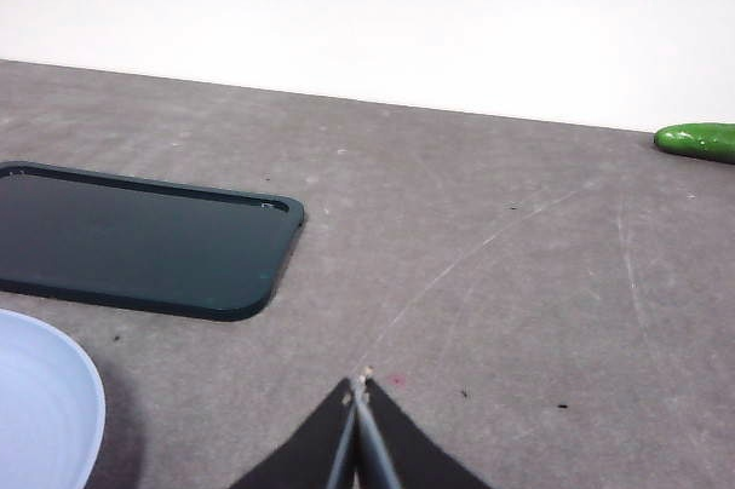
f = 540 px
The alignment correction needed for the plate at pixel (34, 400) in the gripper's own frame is 15.5 centimetres left and 7.3 centimetres down.
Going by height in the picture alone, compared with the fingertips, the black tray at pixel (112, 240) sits higher.
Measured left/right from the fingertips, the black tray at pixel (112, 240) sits 17.0 centimetres left.
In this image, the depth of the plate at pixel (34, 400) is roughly 26.2 centimetres.
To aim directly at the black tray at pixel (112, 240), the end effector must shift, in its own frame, down.
